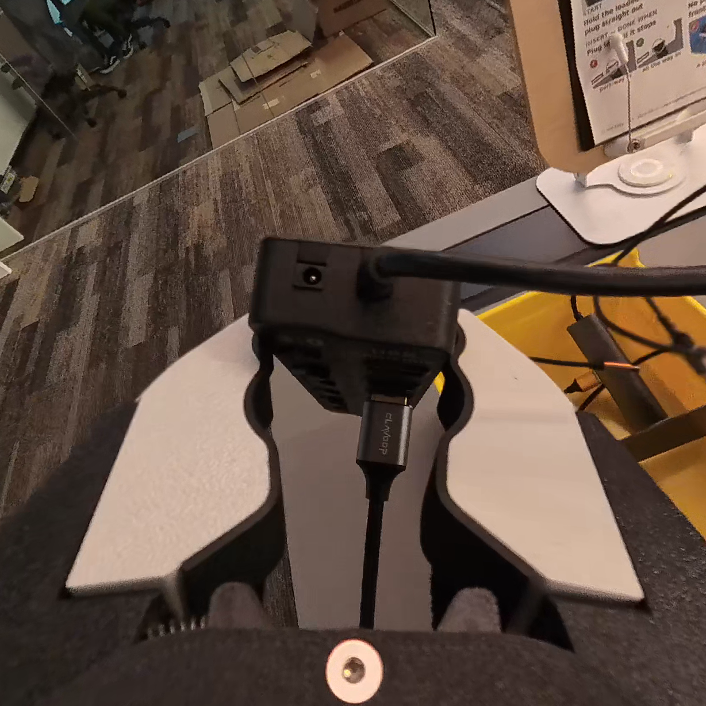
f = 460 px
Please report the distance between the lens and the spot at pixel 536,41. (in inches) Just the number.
15.3
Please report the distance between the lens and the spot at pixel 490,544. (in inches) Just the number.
2.6
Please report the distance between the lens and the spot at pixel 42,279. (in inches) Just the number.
101.5
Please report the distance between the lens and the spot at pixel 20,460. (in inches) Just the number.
71.2
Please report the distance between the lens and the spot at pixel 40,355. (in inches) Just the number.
85.3
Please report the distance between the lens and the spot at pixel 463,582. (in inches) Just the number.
2.8
